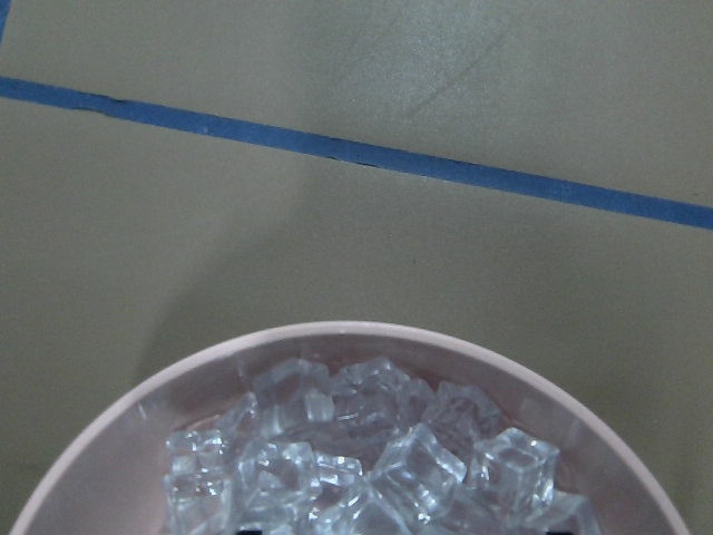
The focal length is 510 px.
[request] Would you say pixel (448, 457) or pixel (201, 28) is farther from the camera?
[reply] pixel (201, 28)
[request] Determine whether pixel (59, 19) or pixel (256, 378) is closer to the camera.
[reply] pixel (256, 378)
[request] how far away is pixel (655, 97) from the camera in this shot
In centimetres, please.
[reply] 24.3
[request] Range to pixel (212, 56), in centimetres?
[reply] 24.8
[request] What's the range from the camera to pixel (584, 237), in centimetres?
[reply] 24.0
[request] Estimate the real-world distance between pixel (256, 378) and pixel (201, 28). In centimetres, please.
[reply] 17.2
